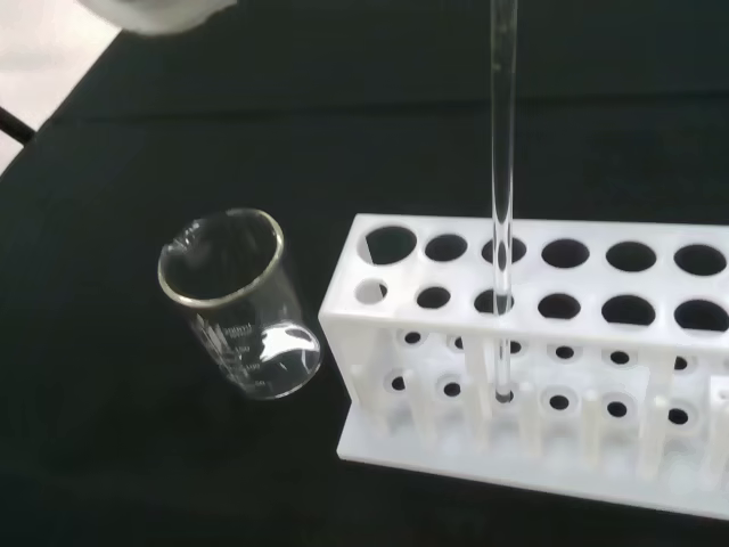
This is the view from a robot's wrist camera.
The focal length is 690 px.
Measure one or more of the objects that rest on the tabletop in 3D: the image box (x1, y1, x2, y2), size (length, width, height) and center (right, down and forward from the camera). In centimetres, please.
glass beaker: [158, 209, 321, 399]; [6.8, 6.6, 9.8]; [-6.5, 2.1, 39.9] cm

